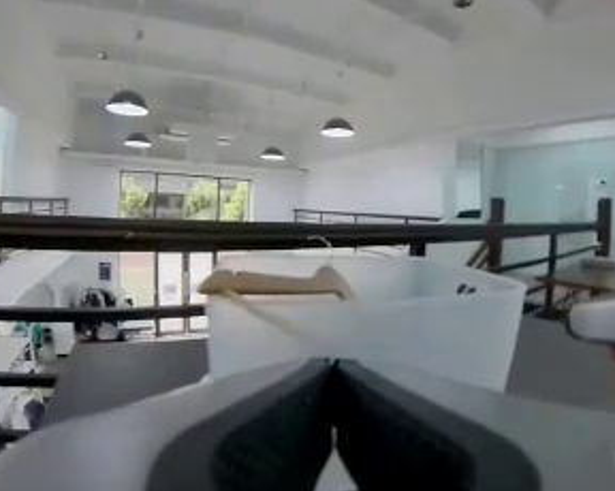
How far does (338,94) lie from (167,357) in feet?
20.808

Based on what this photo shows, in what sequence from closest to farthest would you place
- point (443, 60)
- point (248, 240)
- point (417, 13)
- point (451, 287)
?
point (451, 287), point (248, 240), point (417, 13), point (443, 60)

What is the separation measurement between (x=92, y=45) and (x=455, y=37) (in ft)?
18.762

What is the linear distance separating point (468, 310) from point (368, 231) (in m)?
0.710

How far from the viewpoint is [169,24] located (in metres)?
3.705

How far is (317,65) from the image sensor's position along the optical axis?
4.927 meters

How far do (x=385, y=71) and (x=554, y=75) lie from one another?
2.853m

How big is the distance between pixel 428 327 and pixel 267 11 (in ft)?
15.593

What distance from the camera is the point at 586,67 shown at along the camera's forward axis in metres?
2.609

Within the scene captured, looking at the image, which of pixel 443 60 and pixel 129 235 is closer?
pixel 129 235

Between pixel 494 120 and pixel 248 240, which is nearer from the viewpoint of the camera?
pixel 248 240

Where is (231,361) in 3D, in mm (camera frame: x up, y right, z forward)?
(-113, -73, 305)

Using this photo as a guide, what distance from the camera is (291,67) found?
5053 mm

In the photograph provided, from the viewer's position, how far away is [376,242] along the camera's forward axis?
1.039 metres

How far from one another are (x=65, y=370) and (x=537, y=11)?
515.5 centimetres

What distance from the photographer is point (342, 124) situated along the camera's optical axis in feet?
15.718

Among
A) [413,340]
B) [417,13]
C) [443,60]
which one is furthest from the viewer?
[443,60]

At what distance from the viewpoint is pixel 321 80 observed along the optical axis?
5.504 meters

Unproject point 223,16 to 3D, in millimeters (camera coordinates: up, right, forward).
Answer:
(3166, -1238, 3750)

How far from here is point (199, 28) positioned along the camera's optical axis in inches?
152.34

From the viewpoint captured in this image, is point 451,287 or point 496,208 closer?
point 451,287

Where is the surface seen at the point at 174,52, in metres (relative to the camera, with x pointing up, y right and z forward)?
(3.079, -2.235, 4.474)

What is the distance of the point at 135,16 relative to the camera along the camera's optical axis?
131.93 inches
